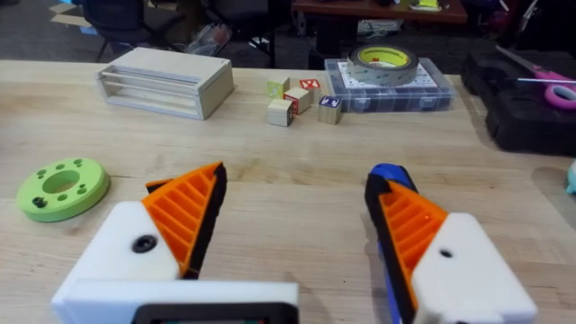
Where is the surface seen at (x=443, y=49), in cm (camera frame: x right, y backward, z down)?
(132.6, -289.0, -94.2)

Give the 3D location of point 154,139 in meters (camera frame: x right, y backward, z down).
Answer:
(-0.196, -0.470, -0.026)

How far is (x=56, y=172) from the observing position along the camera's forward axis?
0.387 m

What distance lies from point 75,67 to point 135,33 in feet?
5.237

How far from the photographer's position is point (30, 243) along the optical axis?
13.15 inches

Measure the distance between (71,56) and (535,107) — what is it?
3423mm

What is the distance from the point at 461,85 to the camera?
1.941 ft

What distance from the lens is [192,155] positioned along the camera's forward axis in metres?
0.442

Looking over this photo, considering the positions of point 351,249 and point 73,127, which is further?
point 73,127

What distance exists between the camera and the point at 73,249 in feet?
1.080

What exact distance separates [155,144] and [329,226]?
0.271 m

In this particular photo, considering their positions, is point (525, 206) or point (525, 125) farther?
point (525, 125)

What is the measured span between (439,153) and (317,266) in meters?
0.246

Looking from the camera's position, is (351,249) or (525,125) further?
(525,125)

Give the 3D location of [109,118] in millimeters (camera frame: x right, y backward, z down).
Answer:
(-283, -510, -60)

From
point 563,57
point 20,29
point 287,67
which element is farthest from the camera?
point 20,29

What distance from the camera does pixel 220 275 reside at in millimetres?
309

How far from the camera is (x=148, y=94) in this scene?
1.749 ft

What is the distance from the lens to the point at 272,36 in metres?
2.851

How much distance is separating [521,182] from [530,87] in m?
0.145

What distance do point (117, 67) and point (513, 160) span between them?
0.602m

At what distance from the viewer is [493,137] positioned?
0.467m

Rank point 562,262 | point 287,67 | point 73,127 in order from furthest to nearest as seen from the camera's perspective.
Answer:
point 287,67 > point 73,127 > point 562,262
